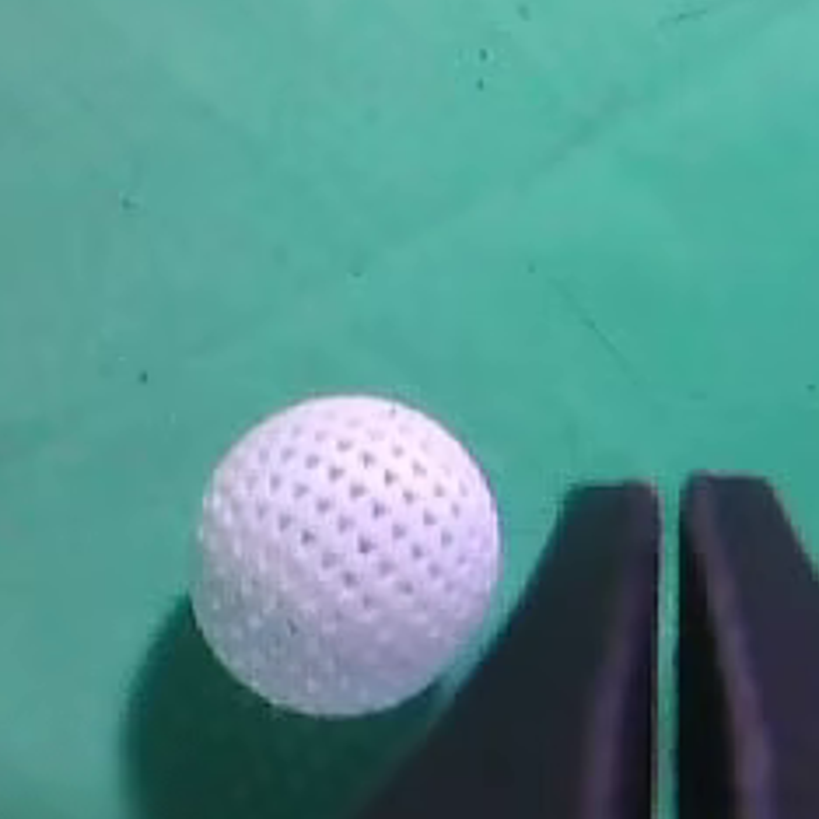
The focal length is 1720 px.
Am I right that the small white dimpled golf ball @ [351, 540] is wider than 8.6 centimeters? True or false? false
